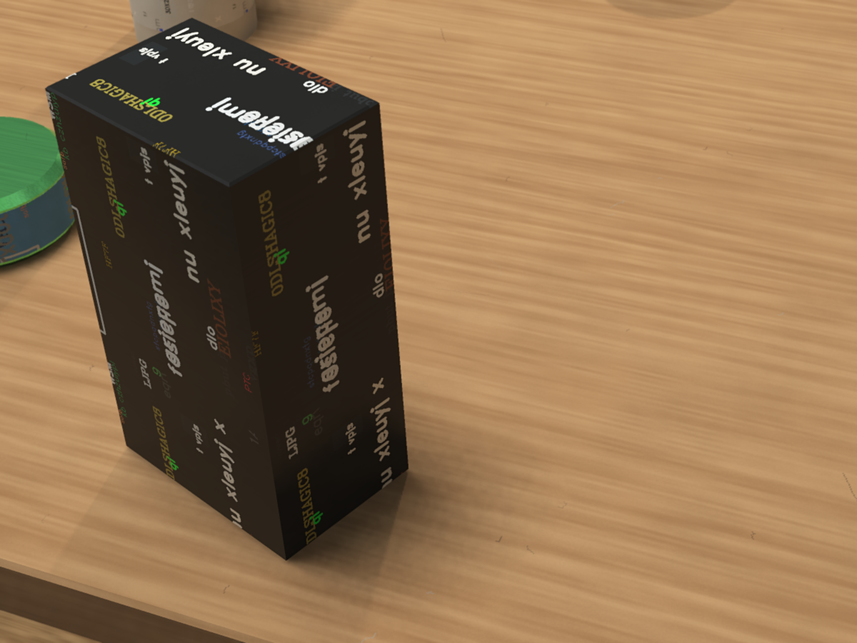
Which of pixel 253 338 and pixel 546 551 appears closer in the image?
pixel 253 338

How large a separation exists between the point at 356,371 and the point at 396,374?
0.023 metres

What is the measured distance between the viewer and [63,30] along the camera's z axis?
0.893 meters

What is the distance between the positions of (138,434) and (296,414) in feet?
0.315

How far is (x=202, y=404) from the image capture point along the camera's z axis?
1.794 ft

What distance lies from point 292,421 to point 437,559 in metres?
0.076

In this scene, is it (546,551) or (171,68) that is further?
(546,551)

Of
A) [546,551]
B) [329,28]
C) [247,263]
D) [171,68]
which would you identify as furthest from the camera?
[329,28]

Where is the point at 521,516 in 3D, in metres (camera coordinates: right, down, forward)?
(0.034, 0.071, 0.573)

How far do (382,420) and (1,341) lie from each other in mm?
195

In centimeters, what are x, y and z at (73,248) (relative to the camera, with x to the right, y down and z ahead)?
(-16.2, -3.3, 72.2)

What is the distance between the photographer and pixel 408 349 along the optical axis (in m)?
0.652

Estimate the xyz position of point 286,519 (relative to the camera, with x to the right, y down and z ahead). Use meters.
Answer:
(-0.050, 0.069, 0.550)

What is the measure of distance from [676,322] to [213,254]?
0.239 m

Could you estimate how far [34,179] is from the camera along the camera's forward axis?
0.704 metres

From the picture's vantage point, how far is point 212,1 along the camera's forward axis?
0.844m

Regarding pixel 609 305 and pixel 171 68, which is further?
pixel 609 305

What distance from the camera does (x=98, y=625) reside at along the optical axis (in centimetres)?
56.6

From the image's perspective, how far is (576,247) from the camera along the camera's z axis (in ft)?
2.305

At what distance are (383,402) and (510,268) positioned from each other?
0.482ft

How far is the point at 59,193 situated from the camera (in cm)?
71.5

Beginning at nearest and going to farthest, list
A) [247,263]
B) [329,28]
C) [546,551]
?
[247,263], [546,551], [329,28]

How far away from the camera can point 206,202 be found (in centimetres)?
47.7
